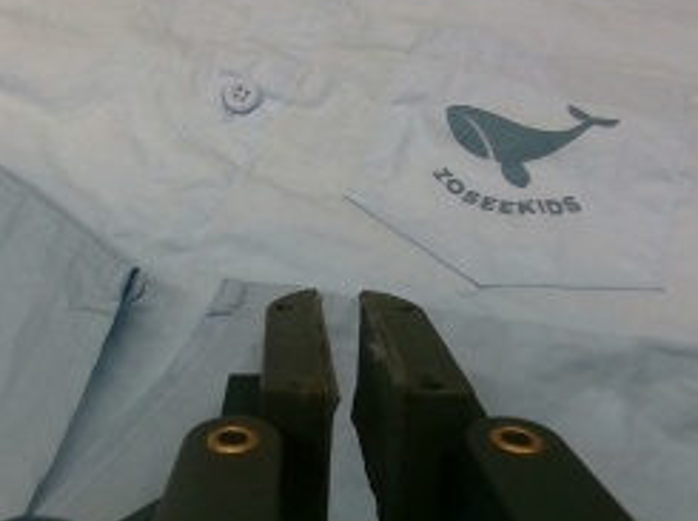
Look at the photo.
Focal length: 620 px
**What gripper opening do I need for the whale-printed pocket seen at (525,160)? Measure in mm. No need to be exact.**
86

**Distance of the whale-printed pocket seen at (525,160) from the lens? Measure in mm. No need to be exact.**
181

